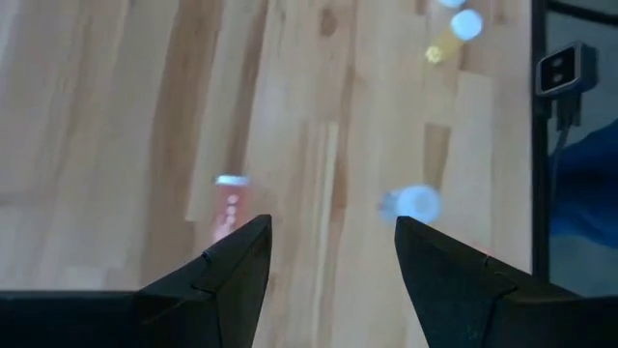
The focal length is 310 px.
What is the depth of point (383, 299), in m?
0.305
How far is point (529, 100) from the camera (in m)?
0.367
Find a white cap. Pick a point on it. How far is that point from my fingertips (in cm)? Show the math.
Where the fingertips would meet: pixel (340, 231), depth ≈ 11.0 cm
White cap: pixel (419, 204), depth ≈ 25.6 cm
Ahead = object depth − fingertip depth = 25.6 − 11.0 = 14.6 cm
Right of the fingertips ≈ 7.9 cm
Down from the fingertips ≈ 0.3 cm
Total distance = √(ahead² + right² + down²) = √(14.6² + 7.9² + 0.3²) = 16.6 cm
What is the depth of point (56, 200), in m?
0.267
